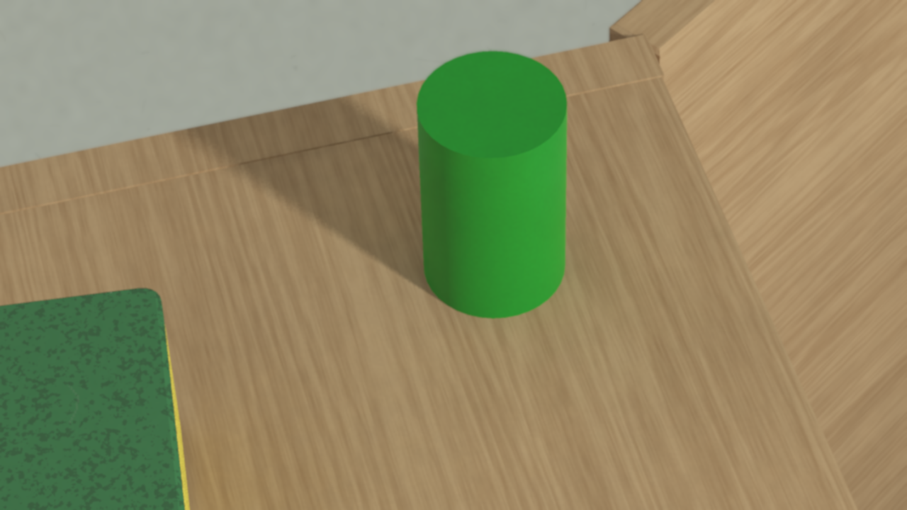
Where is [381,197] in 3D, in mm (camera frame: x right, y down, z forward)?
(-15, -12, 584)

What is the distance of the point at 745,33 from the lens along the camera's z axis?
638mm

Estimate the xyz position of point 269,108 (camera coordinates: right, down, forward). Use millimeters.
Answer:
(-149, -118, 2303)

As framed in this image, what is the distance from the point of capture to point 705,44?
0.625m

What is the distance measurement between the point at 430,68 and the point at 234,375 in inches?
70.27

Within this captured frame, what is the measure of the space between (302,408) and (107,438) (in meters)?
0.062

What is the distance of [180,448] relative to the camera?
1.685 feet

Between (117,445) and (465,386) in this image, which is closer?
(117,445)

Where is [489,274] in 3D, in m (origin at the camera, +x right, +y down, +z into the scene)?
(0.007, 0.004, 0.552)

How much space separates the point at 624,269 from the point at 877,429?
30.0 cm

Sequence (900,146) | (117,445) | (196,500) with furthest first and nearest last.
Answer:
(900,146) → (196,500) → (117,445)

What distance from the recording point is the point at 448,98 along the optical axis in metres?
0.537

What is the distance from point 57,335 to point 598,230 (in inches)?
4.81

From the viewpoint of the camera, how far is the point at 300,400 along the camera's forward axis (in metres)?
0.549

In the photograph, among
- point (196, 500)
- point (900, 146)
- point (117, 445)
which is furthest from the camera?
point (900, 146)

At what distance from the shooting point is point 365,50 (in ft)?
7.693

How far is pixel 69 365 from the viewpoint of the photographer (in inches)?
19.85

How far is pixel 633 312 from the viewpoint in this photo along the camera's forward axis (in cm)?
56.2

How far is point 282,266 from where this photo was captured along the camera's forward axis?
57.2 centimetres

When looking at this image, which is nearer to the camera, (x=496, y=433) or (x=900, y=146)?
(x=496, y=433)

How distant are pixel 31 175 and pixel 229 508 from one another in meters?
0.097

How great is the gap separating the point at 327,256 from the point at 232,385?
1.47 inches

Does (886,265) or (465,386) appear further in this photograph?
(886,265)
